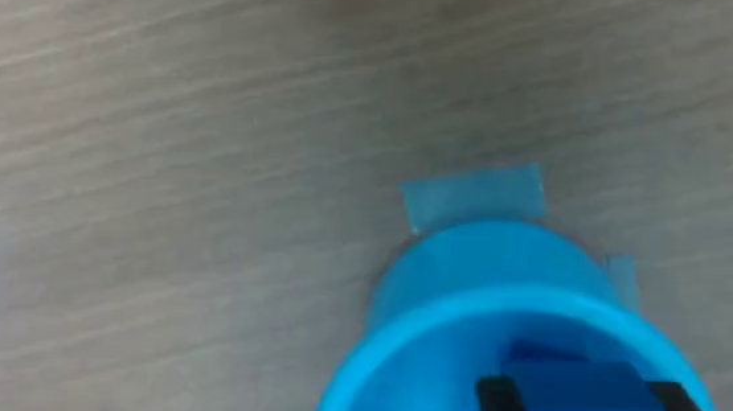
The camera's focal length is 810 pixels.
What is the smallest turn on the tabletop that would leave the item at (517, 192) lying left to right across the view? 9°
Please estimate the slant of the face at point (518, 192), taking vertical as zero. 89°
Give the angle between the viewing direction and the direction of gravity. 18°
